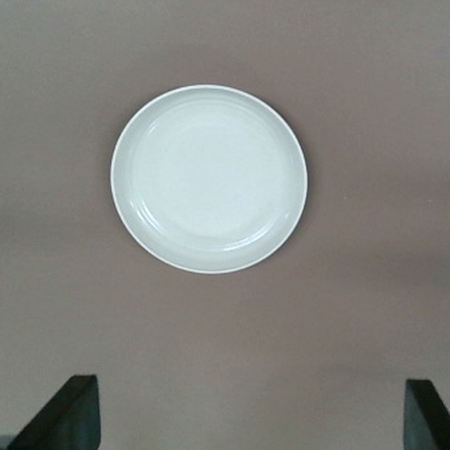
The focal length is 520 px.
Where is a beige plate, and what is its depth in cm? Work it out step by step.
Pixel: (210, 179)
Opposite edges: (110, 179), (308, 179)
Size in pixels = 308 - 110 = 198 px
Actual size ≈ 20.1 cm
Distance = focal length * actual size / size in pixels = 520 * 20.1 / 198 = 52.8 cm
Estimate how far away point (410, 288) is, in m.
0.598
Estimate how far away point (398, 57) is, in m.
0.522
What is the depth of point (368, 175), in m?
0.557
